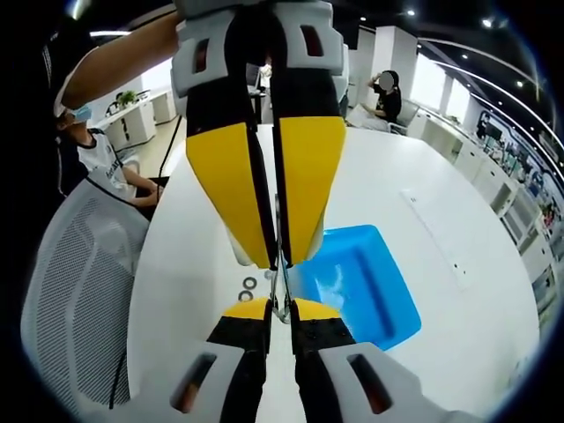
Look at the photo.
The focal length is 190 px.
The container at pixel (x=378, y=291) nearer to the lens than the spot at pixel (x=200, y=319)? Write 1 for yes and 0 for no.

0

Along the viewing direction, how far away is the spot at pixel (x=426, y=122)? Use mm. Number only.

1955

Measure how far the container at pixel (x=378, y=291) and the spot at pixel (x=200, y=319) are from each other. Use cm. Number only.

24.4

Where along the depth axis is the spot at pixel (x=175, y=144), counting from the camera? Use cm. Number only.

222.0

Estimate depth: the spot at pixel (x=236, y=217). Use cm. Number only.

5.3

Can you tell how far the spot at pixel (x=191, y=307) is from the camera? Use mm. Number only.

203

